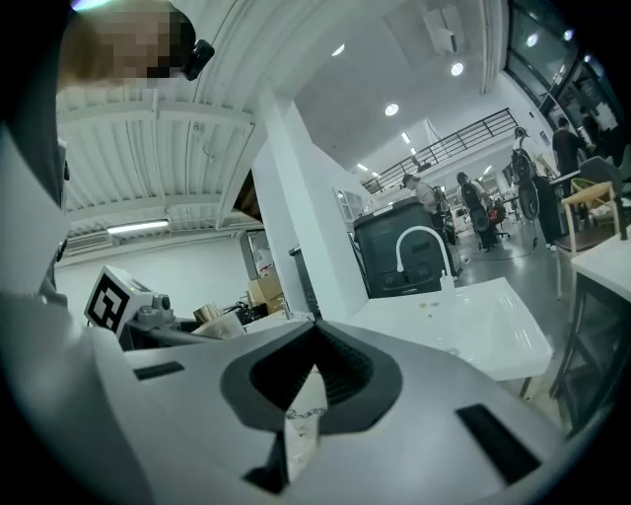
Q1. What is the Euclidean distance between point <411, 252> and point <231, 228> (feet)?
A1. 12.5 feet

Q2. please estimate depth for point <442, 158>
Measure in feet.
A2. 12.0 feet

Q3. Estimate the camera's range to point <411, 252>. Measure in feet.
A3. 2.8 feet

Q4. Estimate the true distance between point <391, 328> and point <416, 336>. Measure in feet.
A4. 0.4 feet

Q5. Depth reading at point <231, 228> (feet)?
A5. 11.3 feet

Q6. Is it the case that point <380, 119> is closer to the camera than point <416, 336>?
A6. no

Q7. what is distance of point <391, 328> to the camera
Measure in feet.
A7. 1.7 feet

